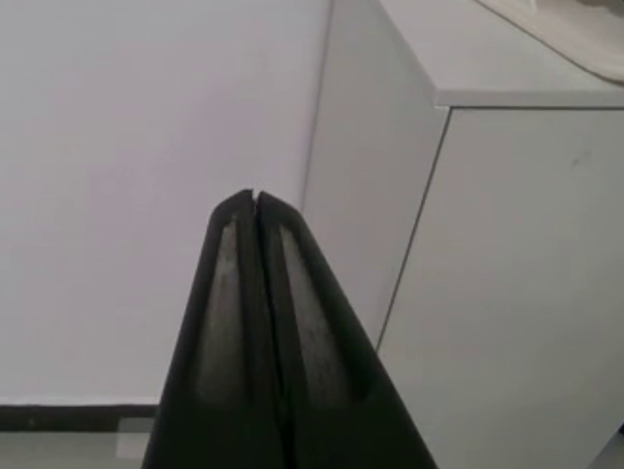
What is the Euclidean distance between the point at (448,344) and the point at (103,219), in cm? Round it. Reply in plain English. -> The actual distance between the point at (448,344) and the point at (103,219) is close to 42 centimeters.
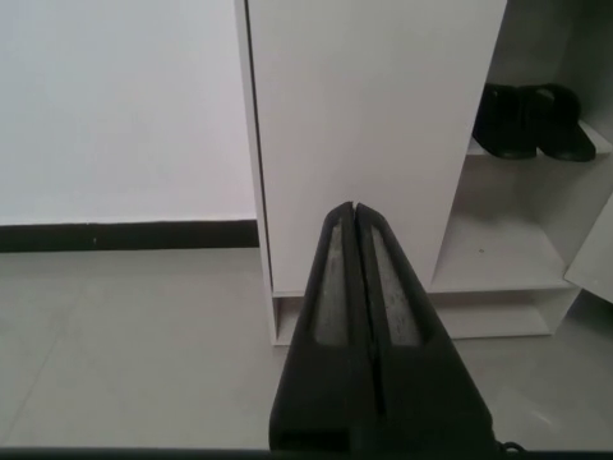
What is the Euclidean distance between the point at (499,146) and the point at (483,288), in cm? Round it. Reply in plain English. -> The actual distance between the point at (499,146) and the point at (483,288) is close to 23 centimeters.
